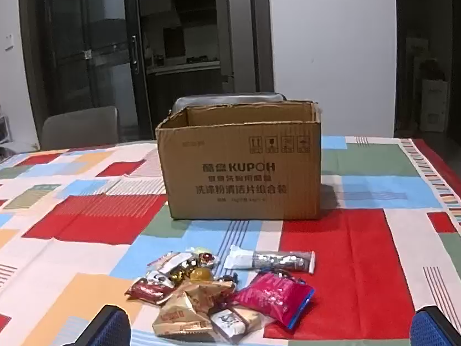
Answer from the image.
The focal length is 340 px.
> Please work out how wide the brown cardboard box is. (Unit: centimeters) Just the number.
23.0
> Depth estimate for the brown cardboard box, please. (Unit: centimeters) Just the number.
47.1
